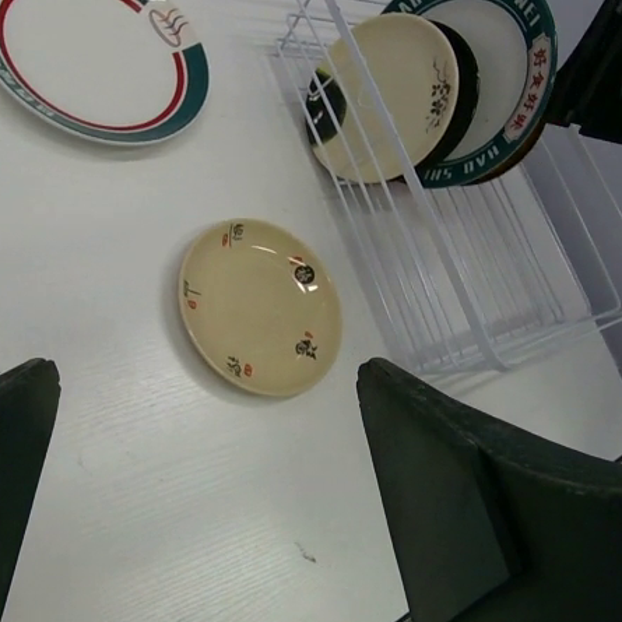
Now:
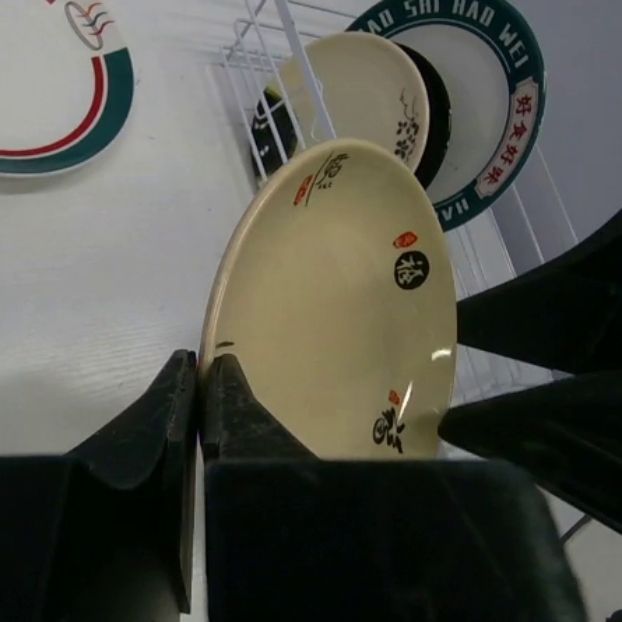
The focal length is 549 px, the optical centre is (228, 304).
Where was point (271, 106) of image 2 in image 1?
[323, 83]
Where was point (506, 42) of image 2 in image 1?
[520, 6]
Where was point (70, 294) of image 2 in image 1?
[171, 236]
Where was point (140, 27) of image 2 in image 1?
[208, 27]
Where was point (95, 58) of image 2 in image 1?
[175, 53]
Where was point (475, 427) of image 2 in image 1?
moved
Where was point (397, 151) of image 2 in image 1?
[433, 110]
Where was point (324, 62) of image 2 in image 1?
[366, 41]
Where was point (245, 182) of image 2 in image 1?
[302, 151]
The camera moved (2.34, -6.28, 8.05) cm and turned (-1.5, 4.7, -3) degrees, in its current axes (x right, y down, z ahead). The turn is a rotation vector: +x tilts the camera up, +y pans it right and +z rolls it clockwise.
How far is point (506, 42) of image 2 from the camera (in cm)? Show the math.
Same point in image 1: (520, 6)
Lens distortion: small
With the camera's turn undone = (520, 6) rotated by (1.5, -4.7, 3) degrees = (483, 14)
Disparity in y = 14 - 42 = -28 px
Pixels from centre = 14 - 304 = -290 px
Depth = (focal length · move down - pixels from centre · move ahead) / disparity = (549 · (-6.28) - (-290) · 8.05) / (-28) = (-3447.72 - (-2334.5)) / (-28) = -1113.22 / (-28) = 39.8 cm
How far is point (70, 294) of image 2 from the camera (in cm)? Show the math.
Same point in image 1: (171, 236)
Lens distortion: small
With the camera's turn undone = (171, 236) rotated by (1.5, -4.7, 3) degrees = (129, 216)
Disparity in y = 216 - 294 = -78 px
Pixels from centre = 216 - 304 = -88 px
Depth = (focal length · move down - pixels from centre · move ahead) / disparity = (549 · (-6.28) - (-88) · 8.05) / (-78) = (-3447.72 - (-708.4)) / (-78) = -2739.32 / (-78) = 35.1 cm
